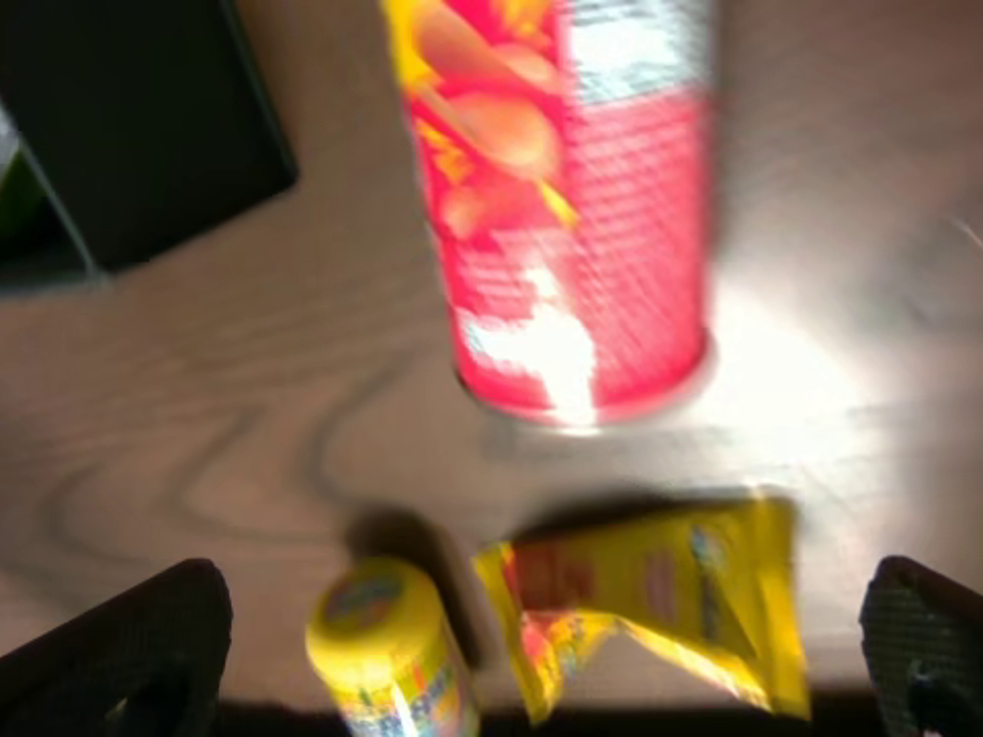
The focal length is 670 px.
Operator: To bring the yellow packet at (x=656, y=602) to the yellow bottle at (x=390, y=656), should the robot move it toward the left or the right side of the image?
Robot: left
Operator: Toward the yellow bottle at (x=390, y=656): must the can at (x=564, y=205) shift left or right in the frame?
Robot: left
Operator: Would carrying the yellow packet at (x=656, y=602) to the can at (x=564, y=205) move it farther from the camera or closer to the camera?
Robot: closer
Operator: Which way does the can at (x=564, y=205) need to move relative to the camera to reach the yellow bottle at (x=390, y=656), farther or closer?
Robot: farther
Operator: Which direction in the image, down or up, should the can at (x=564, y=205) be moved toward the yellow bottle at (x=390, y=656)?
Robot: down
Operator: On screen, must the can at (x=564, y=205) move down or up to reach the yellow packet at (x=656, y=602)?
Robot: down
